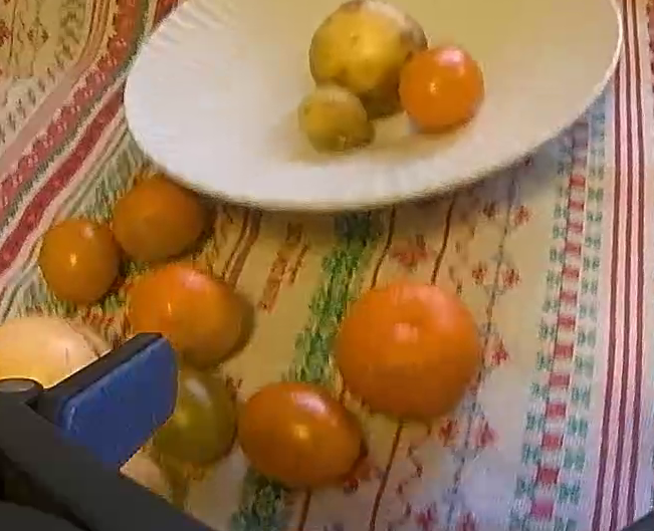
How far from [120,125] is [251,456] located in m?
0.219

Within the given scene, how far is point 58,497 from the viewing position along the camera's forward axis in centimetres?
7.1

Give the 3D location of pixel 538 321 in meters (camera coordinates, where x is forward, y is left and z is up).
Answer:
(0.244, -0.070, -0.020)

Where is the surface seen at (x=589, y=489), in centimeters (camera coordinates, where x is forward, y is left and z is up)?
(20.4, -7.5, -6.8)

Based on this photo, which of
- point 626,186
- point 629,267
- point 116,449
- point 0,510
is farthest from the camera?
point 626,186

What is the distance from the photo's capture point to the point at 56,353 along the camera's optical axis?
227mm

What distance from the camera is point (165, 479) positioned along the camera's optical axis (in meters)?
0.219

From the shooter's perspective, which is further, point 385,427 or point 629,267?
point 629,267

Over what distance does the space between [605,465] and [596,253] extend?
3.38 inches

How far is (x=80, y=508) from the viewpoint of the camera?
69mm

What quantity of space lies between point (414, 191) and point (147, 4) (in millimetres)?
276

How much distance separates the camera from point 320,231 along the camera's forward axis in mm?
294

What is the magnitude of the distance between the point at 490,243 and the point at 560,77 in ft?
0.237

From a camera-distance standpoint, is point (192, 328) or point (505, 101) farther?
point (505, 101)

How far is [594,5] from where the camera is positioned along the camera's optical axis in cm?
29.1

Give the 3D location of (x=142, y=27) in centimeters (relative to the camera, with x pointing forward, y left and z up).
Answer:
(43.2, 11.6, 14.2)

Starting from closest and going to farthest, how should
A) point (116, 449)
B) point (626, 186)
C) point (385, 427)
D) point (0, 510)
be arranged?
point (0, 510), point (116, 449), point (385, 427), point (626, 186)

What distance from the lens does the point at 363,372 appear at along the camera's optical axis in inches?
8.62

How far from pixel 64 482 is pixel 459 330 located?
156 mm

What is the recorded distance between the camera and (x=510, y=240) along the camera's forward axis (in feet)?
0.876

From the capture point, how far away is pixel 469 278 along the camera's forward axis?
0.260 m
